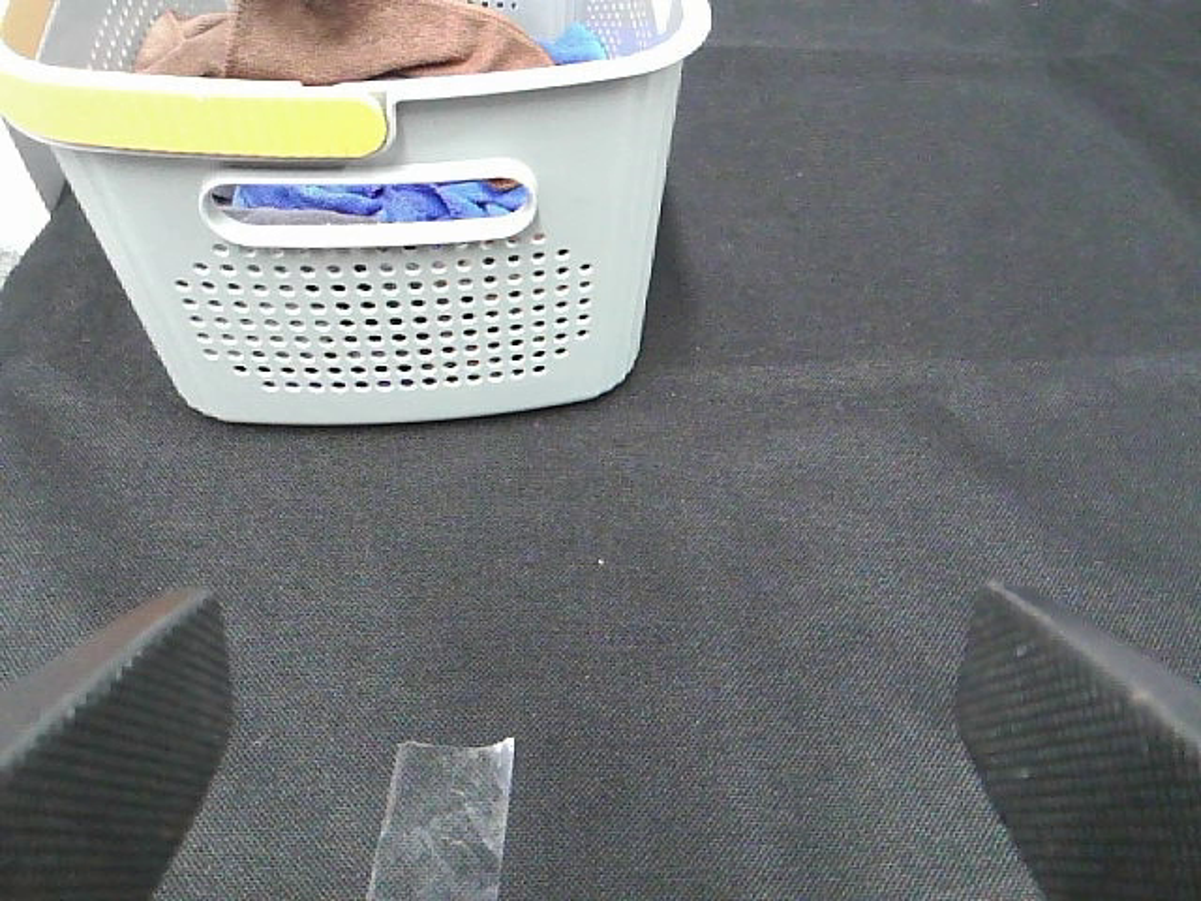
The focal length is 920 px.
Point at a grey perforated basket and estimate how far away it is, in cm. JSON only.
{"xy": [404, 320], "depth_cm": 40.1}
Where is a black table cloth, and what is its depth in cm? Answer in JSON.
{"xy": [638, 751], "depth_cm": 36.1}
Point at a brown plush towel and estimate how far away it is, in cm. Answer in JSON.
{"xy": [348, 38], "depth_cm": 48.6}
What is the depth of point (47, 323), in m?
0.50
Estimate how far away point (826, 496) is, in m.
0.44
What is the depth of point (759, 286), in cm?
53.9
